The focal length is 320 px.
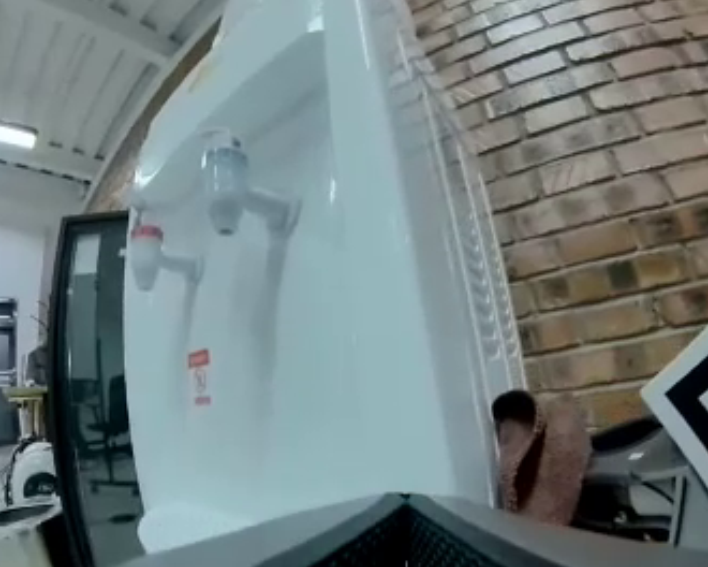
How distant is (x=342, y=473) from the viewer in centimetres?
14.7

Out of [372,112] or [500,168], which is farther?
[500,168]

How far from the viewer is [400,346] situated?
11.1cm

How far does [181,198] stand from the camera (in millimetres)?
298

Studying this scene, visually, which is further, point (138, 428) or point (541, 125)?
point (541, 125)

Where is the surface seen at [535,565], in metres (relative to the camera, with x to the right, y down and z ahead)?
(0.038, 0.060, 0.046)

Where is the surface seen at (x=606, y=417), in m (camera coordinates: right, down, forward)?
(0.360, 0.184, 0.353)

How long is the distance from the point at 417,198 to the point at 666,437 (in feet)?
0.492

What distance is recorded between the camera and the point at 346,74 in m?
0.153

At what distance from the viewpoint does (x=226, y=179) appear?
0.550 ft

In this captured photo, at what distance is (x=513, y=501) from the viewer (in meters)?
0.115

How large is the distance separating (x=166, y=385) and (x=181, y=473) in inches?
3.09

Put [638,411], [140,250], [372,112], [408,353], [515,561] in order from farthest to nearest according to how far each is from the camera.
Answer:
1. [638,411]
2. [140,250]
3. [372,112]
4. [408,353]
5. [515,561]

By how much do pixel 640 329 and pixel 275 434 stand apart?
483 millimetres

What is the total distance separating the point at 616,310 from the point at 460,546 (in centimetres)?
47.0

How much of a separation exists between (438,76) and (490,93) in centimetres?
13.2

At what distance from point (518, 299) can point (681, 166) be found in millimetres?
339

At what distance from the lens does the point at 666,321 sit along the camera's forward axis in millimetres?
329

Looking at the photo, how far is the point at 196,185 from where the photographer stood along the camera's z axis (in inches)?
11.26

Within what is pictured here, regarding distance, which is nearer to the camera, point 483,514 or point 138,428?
point 483,514

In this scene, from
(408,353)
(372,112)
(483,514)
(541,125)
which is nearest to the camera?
(483,514)

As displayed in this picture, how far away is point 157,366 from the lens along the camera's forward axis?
26.8cm

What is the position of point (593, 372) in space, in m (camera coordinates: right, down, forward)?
(0.344, 0.120, 0.378)
